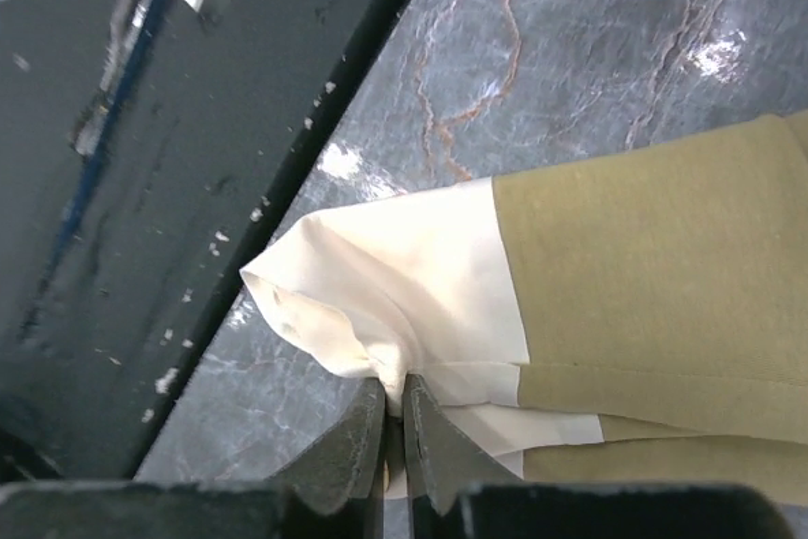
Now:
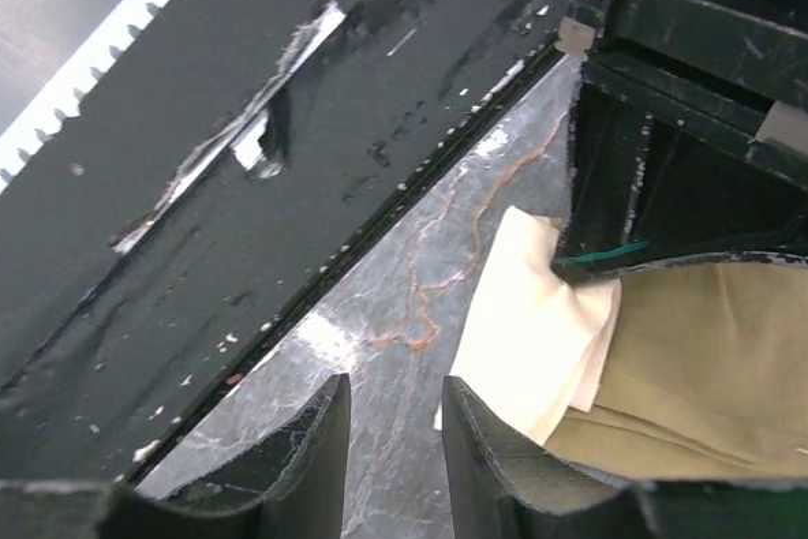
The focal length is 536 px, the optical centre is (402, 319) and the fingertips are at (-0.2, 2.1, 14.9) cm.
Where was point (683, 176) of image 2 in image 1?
out of view
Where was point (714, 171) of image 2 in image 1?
out of view
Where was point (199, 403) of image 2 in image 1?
[206, 321]
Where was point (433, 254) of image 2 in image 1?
[450, 65]
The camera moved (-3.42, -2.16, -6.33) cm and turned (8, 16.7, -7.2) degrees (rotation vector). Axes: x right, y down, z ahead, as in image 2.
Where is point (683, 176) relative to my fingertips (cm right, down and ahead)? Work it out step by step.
Same point in image 1: out of view, so can't triangulate
Depth ≈ 13.8 cm
Right of the camera = (x - centre x) * depth / focal length = (683 - 402) * 13.8 / 536 = 7.2 cm
Down from the camera = (y - centre y) * depth / focal length = (176 - 319) * 13.8 / 536 = -3.7 cm
From the fingertips = (right, down, depth) - fingertips = (7.2, -3.7, 13.8) - (-0.2, 2.1, 14.9) = (7.4, -5.8, -1.1) cm
Would closing now pinch that exact spot? no
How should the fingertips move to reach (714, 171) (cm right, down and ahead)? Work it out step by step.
Same point in image 1: out of view, so can't triangulate
Depth ≈ 13.0 cm
Right of the camera = (x - centre x) * depth / focal length = (714 - 402) * 13.0 / 536 = 7.6 cm
Down from the camera = (y - centre y) * depth / focal length = (171 - 319) * 13.0 / 536 = -3.6 cm
From the fingertips = (right, down, depth) - fingertips = (7.6, -3.6, 13.0) - (-0.2, 2.1, 14.9) = (7.8, -5.7, -1.9) cm
Would closing now pinch that exact spot? no
